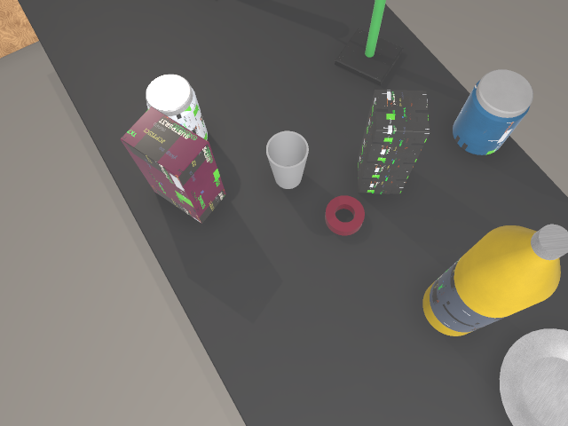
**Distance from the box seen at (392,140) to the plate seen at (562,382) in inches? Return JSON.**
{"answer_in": 16.6}

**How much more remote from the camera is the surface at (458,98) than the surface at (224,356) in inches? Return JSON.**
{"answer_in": 6.4}

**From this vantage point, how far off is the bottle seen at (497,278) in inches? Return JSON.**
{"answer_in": 19.0}

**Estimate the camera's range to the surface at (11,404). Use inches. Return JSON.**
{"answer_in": 50.5}

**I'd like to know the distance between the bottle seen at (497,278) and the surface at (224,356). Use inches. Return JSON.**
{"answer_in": 15.8}

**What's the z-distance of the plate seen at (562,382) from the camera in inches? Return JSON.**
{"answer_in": 26.3}

